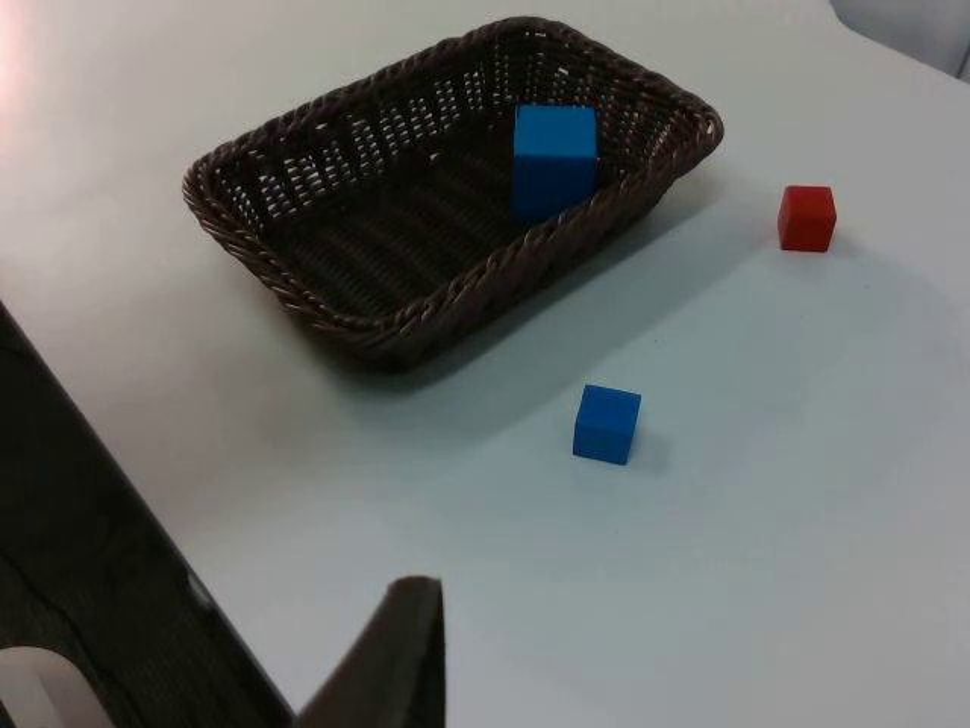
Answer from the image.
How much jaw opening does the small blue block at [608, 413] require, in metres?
0.029 m.
